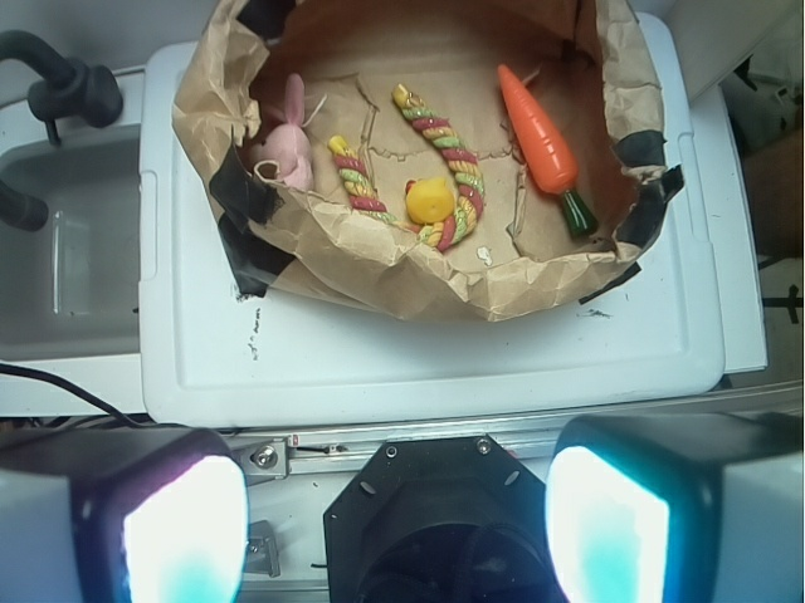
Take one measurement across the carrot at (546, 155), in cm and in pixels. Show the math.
True size ≈ 13.2 cm
Edge pixels: (502, 66), (586, 234)
Apparent size = √((586 − 502)² + (234 − 66)²) = 188 px
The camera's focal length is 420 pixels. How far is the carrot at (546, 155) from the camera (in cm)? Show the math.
Distance from the camera = focal length × true size / apparent size = 420 × 13.2 / 188 = 29.5 cm
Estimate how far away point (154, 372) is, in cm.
29.4
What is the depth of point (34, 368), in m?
0.301
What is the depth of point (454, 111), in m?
0.302
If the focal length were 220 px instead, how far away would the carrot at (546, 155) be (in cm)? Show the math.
Distance from the camera = focal length × true size / apparent size = 220 × 13.2 / 188 = 15.4 cm
